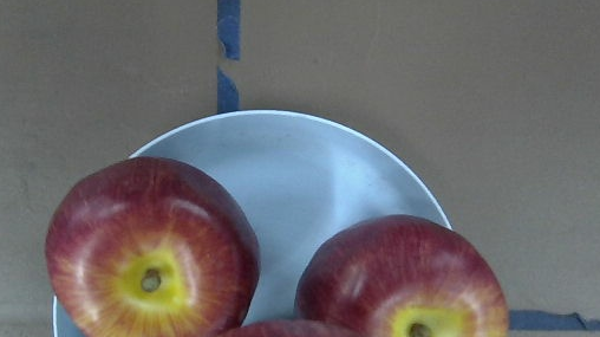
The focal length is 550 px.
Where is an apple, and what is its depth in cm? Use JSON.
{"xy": [154, 265], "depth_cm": 18.5}
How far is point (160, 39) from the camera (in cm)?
24.4
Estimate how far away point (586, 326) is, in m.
0.269
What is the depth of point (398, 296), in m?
0.190
